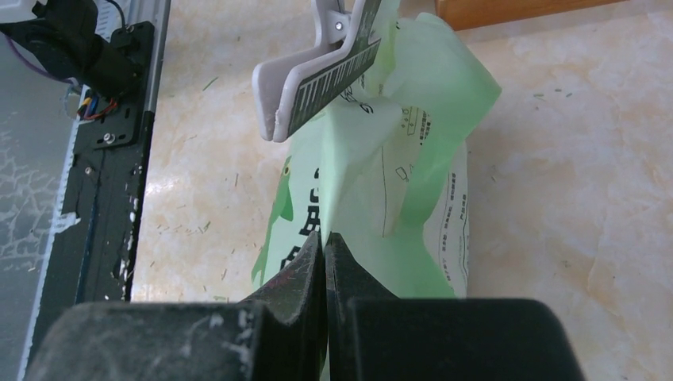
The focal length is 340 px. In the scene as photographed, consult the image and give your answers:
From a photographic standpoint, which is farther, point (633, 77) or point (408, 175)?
point (633, 77)

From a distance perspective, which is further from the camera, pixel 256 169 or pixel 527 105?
pixel 256 169

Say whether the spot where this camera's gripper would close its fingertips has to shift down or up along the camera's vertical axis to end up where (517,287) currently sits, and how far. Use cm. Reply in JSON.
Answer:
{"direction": "down", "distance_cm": 5.9}

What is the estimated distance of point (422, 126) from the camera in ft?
0.637

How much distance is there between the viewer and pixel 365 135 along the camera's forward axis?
0.148 m

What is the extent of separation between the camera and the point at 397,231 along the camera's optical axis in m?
0.189

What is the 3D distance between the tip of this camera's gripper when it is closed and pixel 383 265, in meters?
0.041

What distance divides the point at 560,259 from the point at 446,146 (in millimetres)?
174

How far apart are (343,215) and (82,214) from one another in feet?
1.416

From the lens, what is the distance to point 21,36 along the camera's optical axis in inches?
13.78

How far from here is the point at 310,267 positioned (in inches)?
4.06

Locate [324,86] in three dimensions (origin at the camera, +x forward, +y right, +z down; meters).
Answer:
(0.121, -0.004, -0.037)

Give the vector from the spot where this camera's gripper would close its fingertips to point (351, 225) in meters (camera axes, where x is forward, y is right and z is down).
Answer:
(0.001, 0.010, -0.006)

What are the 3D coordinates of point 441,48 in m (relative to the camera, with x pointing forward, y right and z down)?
(0.209, 0.064, -0.088)

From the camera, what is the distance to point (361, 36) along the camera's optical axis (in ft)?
0.451

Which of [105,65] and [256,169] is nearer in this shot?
[256,169]

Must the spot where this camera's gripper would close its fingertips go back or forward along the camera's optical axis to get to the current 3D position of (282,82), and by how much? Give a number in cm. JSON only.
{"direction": "back", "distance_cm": 4.3}

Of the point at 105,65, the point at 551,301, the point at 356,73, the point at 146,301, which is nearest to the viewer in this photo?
the point at 356,73

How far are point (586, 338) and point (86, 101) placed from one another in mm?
641

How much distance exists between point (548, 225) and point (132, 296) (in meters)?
0.431

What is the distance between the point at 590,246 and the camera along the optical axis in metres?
0.282

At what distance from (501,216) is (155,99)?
45.5 centimetres

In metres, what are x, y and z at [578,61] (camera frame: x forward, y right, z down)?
(0.329, 0.235, -0.127)

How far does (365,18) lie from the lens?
136mm

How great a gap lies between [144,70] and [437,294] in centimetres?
48.8

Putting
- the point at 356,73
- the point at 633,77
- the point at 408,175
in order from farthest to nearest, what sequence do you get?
the point at 633,77 → the point at 408,175 → the point at 356,73

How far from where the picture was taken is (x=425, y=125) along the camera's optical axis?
19.5 cm
